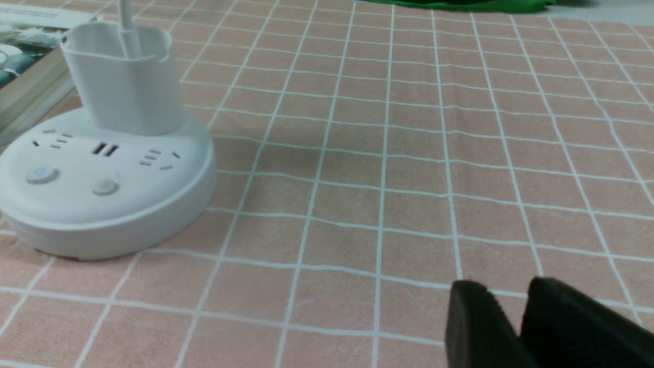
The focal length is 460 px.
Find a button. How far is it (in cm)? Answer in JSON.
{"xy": [42, 174], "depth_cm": 27.9}
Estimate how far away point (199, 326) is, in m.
0.25
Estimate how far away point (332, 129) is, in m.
0.39
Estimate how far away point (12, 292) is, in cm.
25.7
